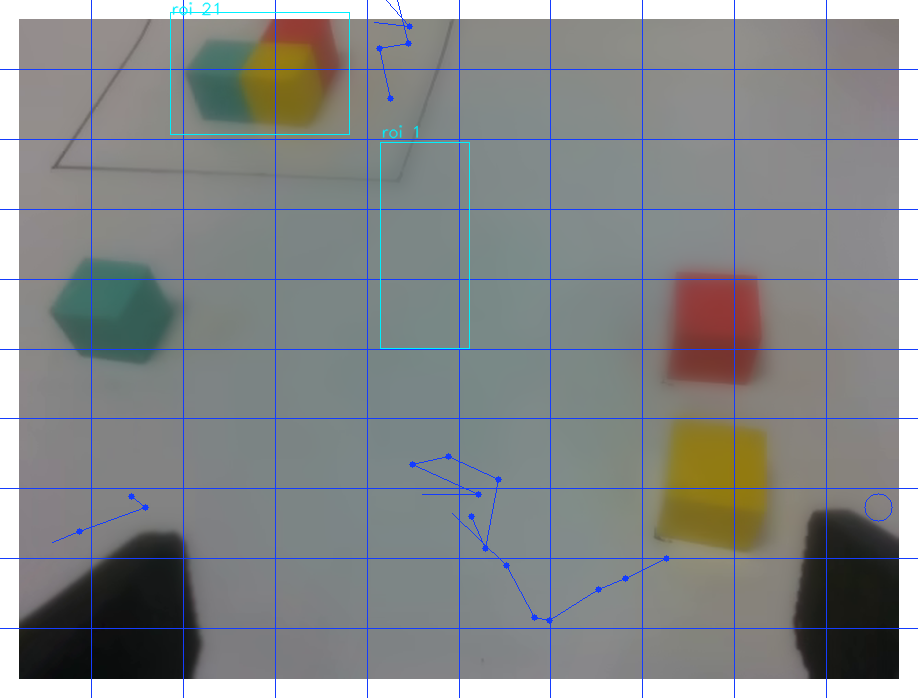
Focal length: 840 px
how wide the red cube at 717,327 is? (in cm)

4.1

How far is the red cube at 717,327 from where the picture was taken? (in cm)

40.5

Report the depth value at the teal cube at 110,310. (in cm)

44.5

